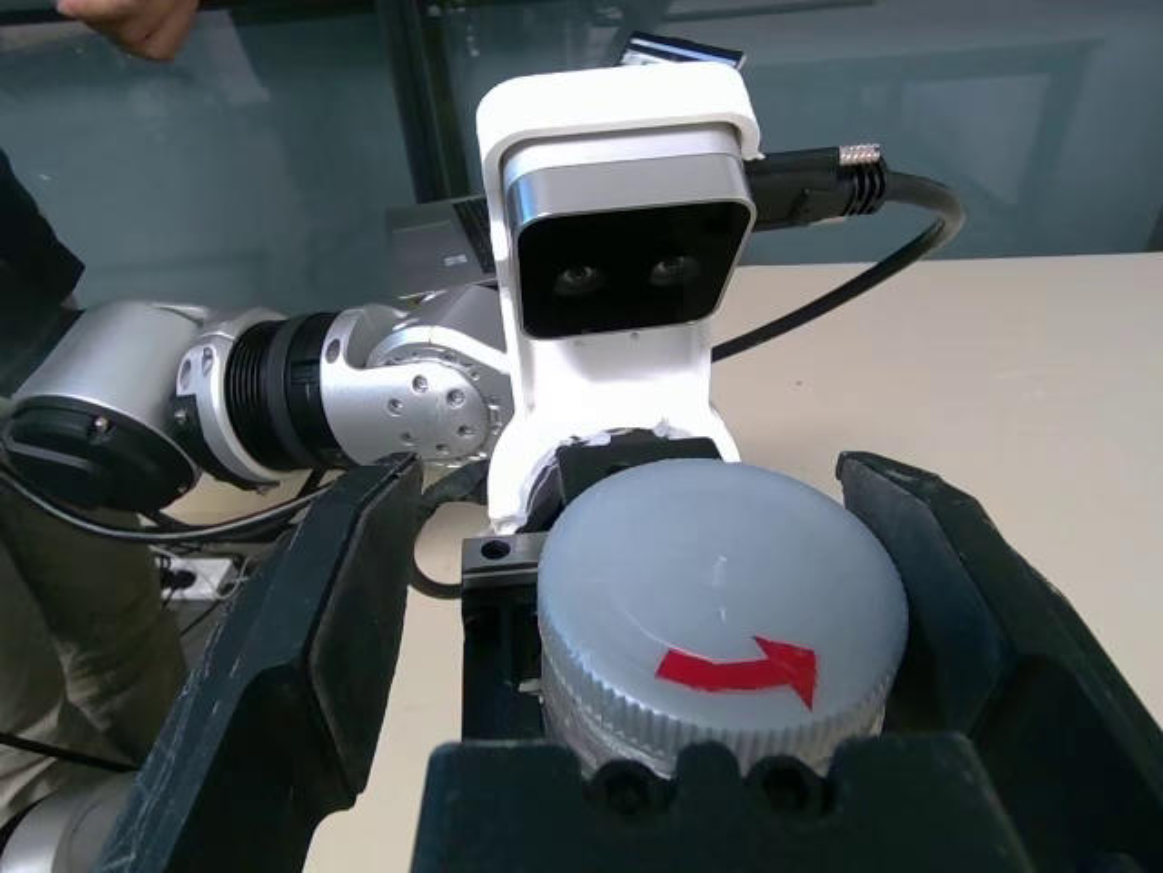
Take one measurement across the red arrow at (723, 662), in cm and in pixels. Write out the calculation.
Actual size ≈ 1.9 cm
Opposite edges: (667, 652), (815, 679)
Size in the image = √((815 − 667)² + (679 − 652)²) = 150 px
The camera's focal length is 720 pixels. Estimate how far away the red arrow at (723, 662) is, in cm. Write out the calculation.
Distance = focal length × actual size / size in the image = 720 × 1.9 / 150 = 9.1 cm
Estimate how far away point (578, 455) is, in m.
0.176
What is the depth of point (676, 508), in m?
0.115
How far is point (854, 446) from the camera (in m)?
0.438
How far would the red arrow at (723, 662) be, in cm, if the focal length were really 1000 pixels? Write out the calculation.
Distance = focal length × actual size / size in the image = 1000 × 1.9 / 150 = 12.7 cm
